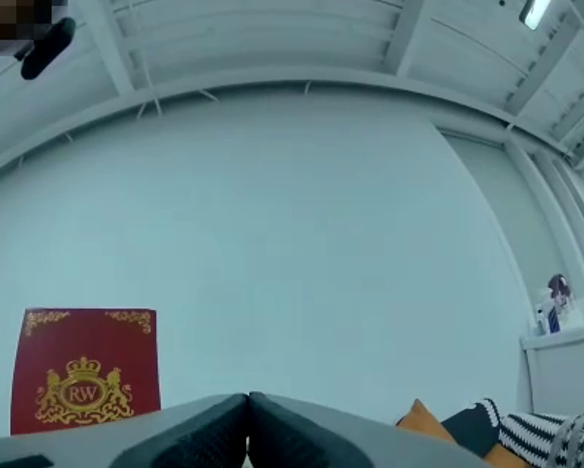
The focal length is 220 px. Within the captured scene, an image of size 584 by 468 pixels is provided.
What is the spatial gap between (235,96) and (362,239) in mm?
1337

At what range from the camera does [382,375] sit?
0.726 m

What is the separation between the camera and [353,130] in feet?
4.766

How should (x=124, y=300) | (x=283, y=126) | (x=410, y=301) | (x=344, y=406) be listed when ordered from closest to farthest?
1. (x=344, y=406)
2. (x=124, y=300)
3. (x=410, y=301)
4. (x=283, y=126)

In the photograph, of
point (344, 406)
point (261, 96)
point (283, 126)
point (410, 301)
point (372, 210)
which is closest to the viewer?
point (344, 406)

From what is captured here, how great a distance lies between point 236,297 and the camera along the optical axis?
80.1 centimetres

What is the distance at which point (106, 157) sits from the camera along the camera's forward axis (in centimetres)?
113.7

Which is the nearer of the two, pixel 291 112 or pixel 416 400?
pixel 416 400

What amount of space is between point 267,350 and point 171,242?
2.004 ft

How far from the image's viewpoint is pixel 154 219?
937 millimetres

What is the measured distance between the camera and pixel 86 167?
1.085 metres

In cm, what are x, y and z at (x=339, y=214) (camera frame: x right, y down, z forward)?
(22.4, -9.1, 107.4)

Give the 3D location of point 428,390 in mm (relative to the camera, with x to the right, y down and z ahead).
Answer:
(585, 585, 717)

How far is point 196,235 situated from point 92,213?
25.69 inches

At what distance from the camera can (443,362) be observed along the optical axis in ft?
2.582

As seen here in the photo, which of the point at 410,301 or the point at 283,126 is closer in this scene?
the point at 410,301

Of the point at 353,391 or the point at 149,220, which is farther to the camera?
the point at 149,220

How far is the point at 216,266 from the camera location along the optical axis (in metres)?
0.856

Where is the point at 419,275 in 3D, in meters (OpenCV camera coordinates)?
(0.588, 0.166, 0.979)

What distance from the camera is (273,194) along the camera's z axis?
108.4 centimetres

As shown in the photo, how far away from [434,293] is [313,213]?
66.1 centimetres

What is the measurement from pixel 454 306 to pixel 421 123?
143.9cm

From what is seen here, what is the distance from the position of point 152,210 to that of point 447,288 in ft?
4.771
